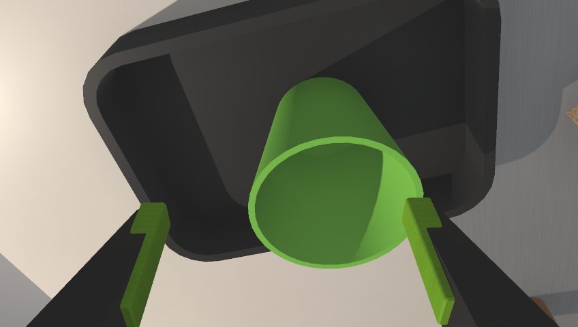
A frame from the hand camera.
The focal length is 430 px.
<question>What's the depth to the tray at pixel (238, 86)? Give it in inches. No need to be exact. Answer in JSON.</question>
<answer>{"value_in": 10}</answer>
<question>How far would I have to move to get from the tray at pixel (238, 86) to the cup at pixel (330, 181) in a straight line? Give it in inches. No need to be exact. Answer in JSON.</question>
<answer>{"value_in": 3}</answer>
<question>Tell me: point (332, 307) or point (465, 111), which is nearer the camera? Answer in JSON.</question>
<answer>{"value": "point (465, 111)"}</answer>
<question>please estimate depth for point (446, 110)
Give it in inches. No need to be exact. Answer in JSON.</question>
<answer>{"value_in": 10}</answer>
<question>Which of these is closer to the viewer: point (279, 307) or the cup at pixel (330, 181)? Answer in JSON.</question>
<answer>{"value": "cup at pixel (330, 181)"}</answer>
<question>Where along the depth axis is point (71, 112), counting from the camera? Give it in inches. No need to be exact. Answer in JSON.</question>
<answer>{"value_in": 10}</answer>
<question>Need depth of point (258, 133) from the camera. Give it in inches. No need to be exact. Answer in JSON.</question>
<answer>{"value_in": 11}</answer>
